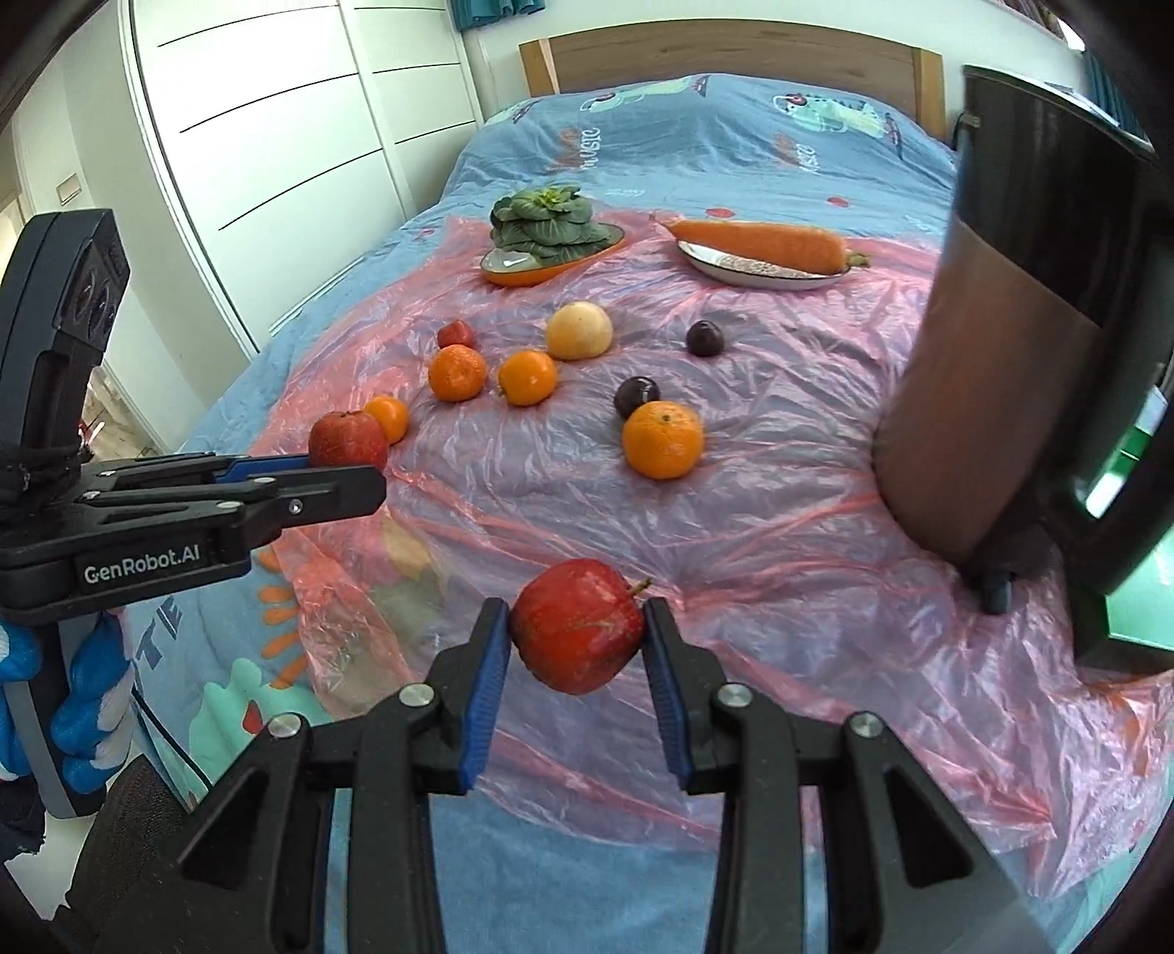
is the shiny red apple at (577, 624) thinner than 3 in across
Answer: yep
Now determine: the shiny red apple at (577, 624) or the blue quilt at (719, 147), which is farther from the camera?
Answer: Between the shiny red apple at (577, 624) and the blue quilt, the object deeper in the scene is the blue quilt.
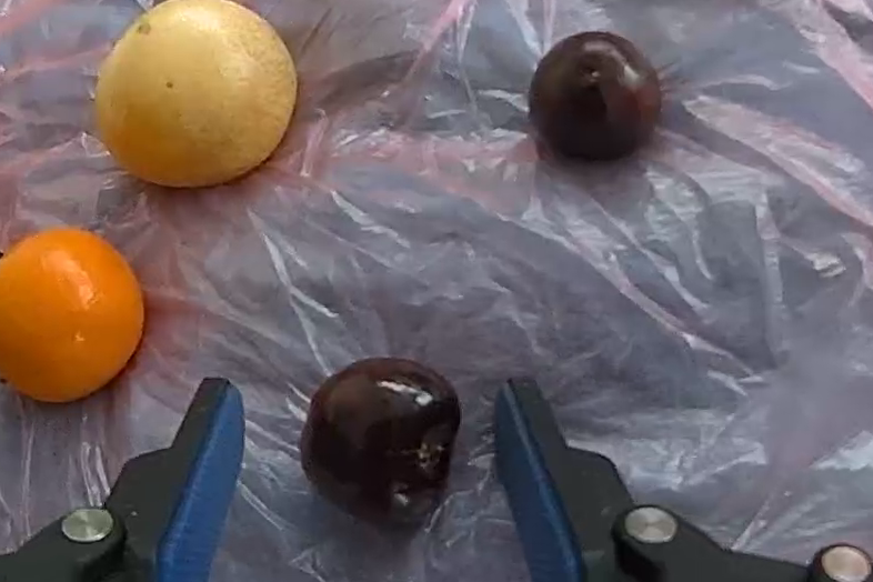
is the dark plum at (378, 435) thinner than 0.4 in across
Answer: nope
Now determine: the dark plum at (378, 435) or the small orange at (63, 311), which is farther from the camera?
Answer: Between the dark plum at (378, 435) and the small orange at (63, 311), the object deeper in the scene is the small orange.
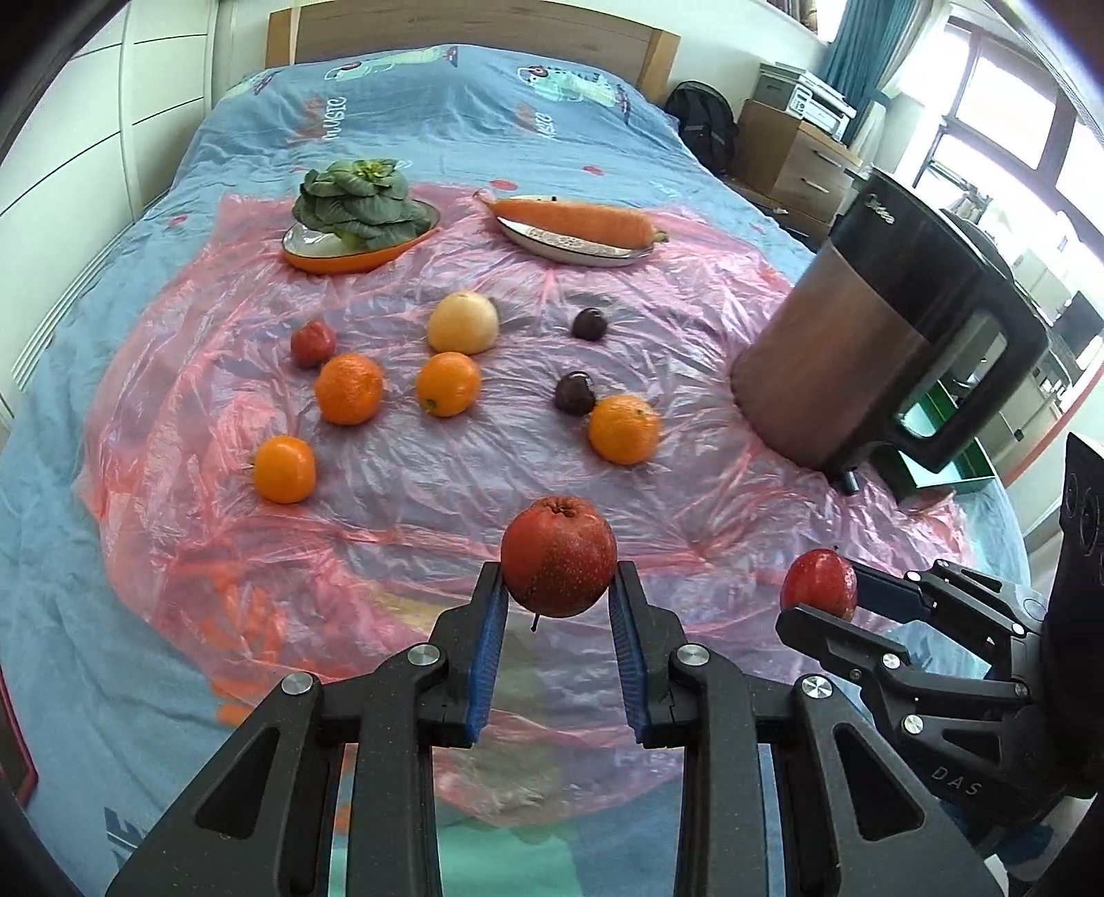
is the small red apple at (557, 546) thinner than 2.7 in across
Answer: yep
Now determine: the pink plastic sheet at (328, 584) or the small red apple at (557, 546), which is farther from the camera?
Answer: Between the pink plastic sheet and the small red apple at (557, 546), the object deeper in the scene is the pink plastic sheet.
